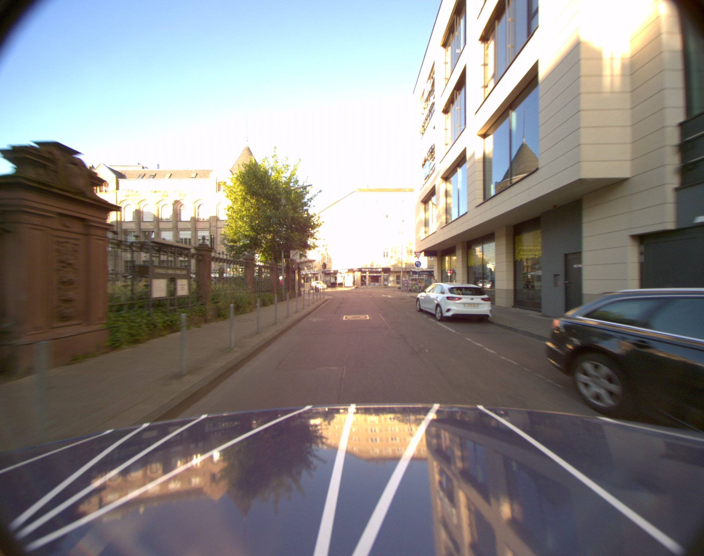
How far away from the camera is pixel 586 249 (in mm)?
7317

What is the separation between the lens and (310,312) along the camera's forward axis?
12.2 m

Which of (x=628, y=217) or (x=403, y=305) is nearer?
(x=628, y=217)

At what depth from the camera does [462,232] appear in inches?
515

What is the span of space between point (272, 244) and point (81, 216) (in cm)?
1372

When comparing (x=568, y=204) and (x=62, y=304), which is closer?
(x=62, y=304)

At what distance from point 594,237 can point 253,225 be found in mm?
14732

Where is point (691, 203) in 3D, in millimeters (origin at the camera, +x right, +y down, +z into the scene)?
(7053, -1609, 5160)

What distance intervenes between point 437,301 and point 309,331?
485cm

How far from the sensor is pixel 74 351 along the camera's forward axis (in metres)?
4.16

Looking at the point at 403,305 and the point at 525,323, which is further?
the point at 403,305

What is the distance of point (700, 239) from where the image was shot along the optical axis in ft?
16.7

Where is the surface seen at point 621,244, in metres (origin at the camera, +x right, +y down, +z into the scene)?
(6.91, -0.94, 6.38)

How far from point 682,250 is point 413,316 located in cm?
757

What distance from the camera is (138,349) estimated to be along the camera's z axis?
5.27 metres

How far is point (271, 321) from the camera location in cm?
943

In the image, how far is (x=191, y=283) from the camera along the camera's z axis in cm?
745

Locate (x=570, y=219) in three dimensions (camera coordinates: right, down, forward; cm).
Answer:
(714, -202, 814)

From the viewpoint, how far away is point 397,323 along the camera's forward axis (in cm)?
921

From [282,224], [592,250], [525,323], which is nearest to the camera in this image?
[592,250]

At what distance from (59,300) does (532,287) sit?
3275 centimetres

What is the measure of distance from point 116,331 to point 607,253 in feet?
39.0

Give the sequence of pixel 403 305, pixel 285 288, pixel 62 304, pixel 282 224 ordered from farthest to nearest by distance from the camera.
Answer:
1. pixel 285 288
2. pixel 403 305
3. pixel 282 224
4. pixel 62 304
